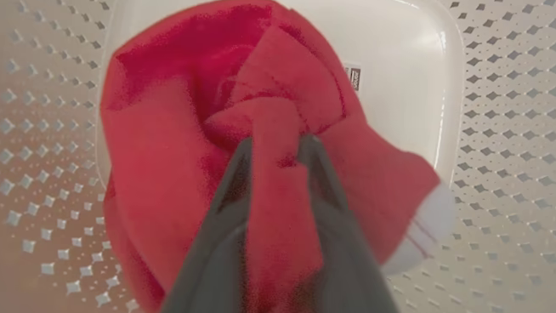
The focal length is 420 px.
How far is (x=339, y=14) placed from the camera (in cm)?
30.1

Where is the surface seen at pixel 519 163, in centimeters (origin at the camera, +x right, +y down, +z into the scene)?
(15.9, 0.5, 27.4)

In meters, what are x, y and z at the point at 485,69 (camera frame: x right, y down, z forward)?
(0.151, -0.064, 0.300)

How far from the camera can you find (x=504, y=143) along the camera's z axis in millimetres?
286

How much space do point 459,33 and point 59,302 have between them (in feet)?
0.979

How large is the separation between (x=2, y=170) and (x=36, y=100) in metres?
0.035

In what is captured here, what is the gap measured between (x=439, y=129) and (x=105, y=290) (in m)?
0.249

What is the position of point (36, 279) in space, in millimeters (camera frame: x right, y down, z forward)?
(-98, 50, 176)

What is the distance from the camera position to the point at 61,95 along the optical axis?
20.9 cm

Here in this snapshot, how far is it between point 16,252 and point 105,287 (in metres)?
0.039

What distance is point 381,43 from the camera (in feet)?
1.010

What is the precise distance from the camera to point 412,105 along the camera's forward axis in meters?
0.316

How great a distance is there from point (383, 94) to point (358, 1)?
72mm

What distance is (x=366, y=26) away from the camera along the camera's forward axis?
1.000 ft

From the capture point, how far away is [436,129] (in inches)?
12.56

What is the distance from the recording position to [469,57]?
1.008ft

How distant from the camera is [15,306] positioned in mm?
163
